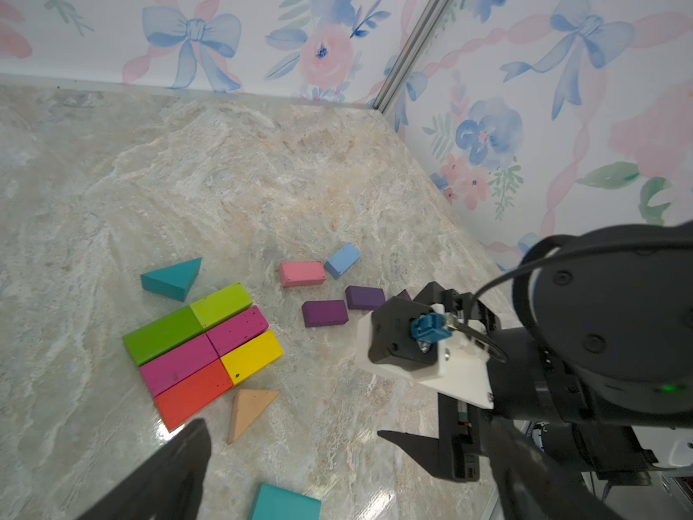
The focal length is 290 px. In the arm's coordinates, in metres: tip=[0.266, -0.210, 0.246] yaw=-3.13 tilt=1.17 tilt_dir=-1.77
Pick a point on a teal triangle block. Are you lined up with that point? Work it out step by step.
Teal triangle block: at (170, 282)
Going straight down, the gripper lands at: (231, 475)
Gap right in the image ~ -0.098 m
Gap up in the image ~ 0.146 m
Image right, in the arm's axes = (cos(yaw), sin(yaw)) = (cos(-3.13), sin(-3.13)) = (-1.000, -0.012)
Image up, in the arm's axes = (-sin(yaw), cos(yaw)) = (0.012, -1.000)
Move = gap right * image right + gap up * image up = -0.098 * (-1.000, -0.012) + 0.146 * (0.012, -1.000) = (0.100, -0.145) m
New position = tip + move = (0.266, -0.210) + (0.100, -0.145) = (0.366, -0.355) m
Distance to move = sqrt(0.100**2 + (-0.145)**2) = 0.176 m
Lined up (within 0.02 m)? 0.176 >= 0.02, so no
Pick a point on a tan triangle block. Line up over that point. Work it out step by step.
Tan triangle block: at (251, 401)
Going straight down, the gripper lands at: (231, 475)
Gap right in the image ~ 0.001 m
Gap up in the image ~ 0.053 m
Image right, in the arm's axes = (cos(yaw), sin(yaw)) = (cos(-3.13), sin(-3.13)) = (-1.000, -0.012)
Image up, in the arm's axes = (-sin(yaw), cos(yaw)) = (0.012, -1.000)
Move = gap right * image right + gap up * image up = 0.001 * (-1.000, -0.012) + 0.053 * (0.012, -1.000) = (0.000, -0.053) m
New position = tip + move = (0.266, -0.210) + (0.000, -0.053) = (0.266, -0.263) m
Distance to move = sqrt(0.000**2 + (-0.053)**2) = 0.053 m
Already lined up (within 0.02 m)? 0.053 >= 0.02, so no
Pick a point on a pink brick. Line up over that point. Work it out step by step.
Pink brick: at (245, 326)
Going straight down, the gripper lands at: (231, 475)
Gap right in the image ~ -0.018 m (measured parallel to the ground, though from here the point appears right of the landing spot)
Gap up in the image ~ 0.126 m
Image right, in the arm's axes = (cos(yaw), sin(yaw)) = (cos(-3.13), sin(-3.13)) = (-1.000, -0.012)
Image up, in the arm's axes = (-sin(yaw), cos(yaw)) = (0.012, -1.000)
Move = gap right * image right + gap up * image up = -0.018 * (-1.000, -0.012) + 0.126 * (0.012, -1.000) = (0.020, -0.126) m
New position = tip + move = (0.266, -0.210) + (0.020, -0.126) = (0.286, -0.336) m
Distance to move = sqrt(0.020**2 + (-0.126)**2) = 0.128 m
Already lined up (within 0.02 m)? 0.128 >= 0.02, so no
